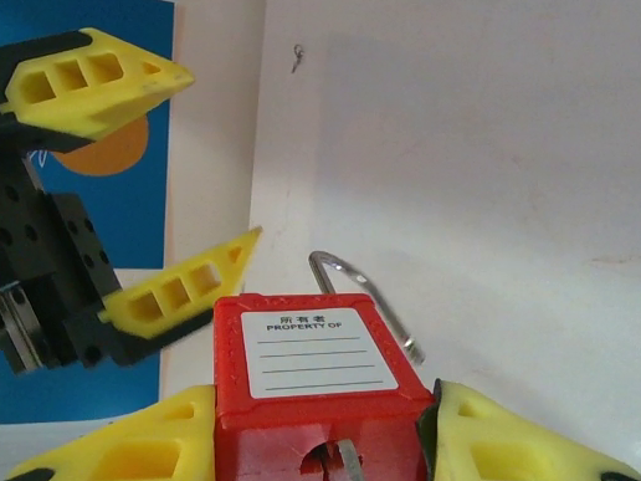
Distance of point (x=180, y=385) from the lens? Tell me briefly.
Approximately 83.5cm.

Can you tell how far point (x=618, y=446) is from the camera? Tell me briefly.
About 17.7cm from the camera.

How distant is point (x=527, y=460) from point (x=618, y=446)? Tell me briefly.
Looks like 14.4cm.

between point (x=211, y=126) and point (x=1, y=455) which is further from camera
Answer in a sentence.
Point (x=211, y=126) is deeper.

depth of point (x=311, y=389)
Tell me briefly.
About 8.3cm.

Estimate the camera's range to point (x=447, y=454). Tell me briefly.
Approximately 6.8cm.

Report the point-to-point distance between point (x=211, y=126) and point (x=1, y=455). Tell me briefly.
approx 52.2cm

